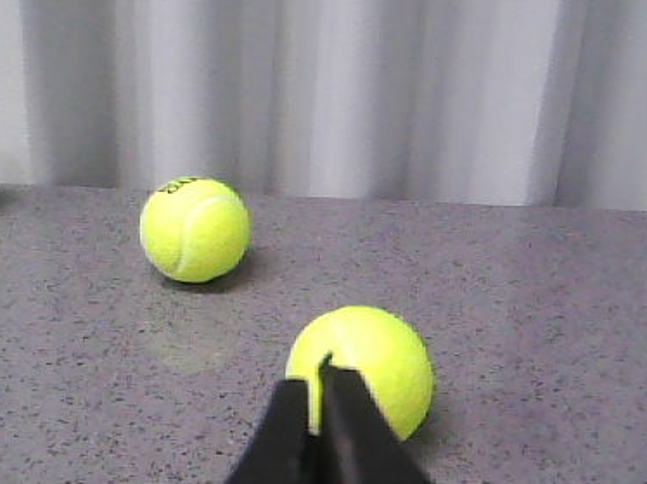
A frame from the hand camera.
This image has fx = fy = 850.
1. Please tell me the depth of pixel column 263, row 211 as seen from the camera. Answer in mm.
Pixel column 263, row 211 sits about 658 mm away.
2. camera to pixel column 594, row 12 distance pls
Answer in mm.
I'd say 661 mm.
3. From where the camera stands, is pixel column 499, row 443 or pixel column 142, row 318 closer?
Pixel column 499, row 443 is in front.
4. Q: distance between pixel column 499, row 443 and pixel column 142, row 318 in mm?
About 213 mm, straight-line.
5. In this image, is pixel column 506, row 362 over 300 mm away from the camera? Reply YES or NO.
YES
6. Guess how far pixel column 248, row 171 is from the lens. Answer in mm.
715 mm, roughly.
